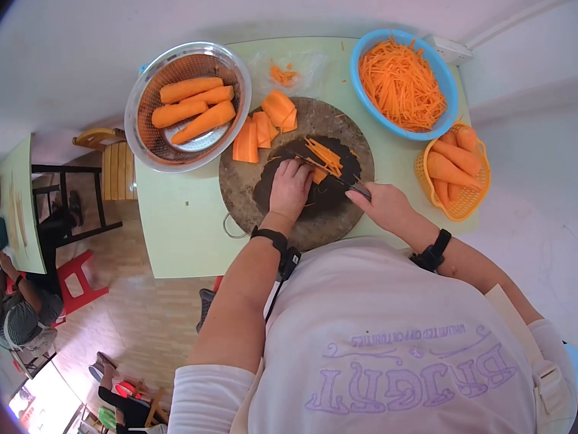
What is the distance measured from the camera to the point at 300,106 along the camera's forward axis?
47.3 centimetres

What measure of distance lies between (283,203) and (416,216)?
0.805 ft

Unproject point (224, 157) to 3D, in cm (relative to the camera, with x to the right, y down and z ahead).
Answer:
(-14.1, -12.6, 48.0)

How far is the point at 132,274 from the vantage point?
1251 mm

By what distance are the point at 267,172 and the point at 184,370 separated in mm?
404

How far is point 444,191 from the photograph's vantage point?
1.683 ft

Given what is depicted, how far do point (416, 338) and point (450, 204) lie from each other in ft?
1.671

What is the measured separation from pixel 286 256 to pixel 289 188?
0.420 ft

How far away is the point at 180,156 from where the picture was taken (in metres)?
0.490

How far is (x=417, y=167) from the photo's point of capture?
50.4 cm

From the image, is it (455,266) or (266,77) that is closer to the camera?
(455,266)

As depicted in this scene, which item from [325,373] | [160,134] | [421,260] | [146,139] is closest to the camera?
[325,373]

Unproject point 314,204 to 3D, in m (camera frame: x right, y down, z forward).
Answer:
(0.054, -0.027, 0.503)

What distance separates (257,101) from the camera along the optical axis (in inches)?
18.43

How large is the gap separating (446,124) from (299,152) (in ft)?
1.172

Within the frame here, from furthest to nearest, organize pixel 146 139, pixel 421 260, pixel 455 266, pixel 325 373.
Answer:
pixel 146 139
pixel 421 260
pixel 455 266
pixel 325 373

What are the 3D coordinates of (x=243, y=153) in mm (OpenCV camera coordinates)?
(-95, -131, 466)

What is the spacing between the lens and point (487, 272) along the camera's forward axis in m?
0.256

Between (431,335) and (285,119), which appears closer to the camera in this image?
(431,335)

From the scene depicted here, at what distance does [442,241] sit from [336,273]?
18.4cm

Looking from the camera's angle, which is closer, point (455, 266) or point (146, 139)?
point (455, 266)

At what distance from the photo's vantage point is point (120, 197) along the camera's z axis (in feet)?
3.031

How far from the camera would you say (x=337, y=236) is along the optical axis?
0.515 meters
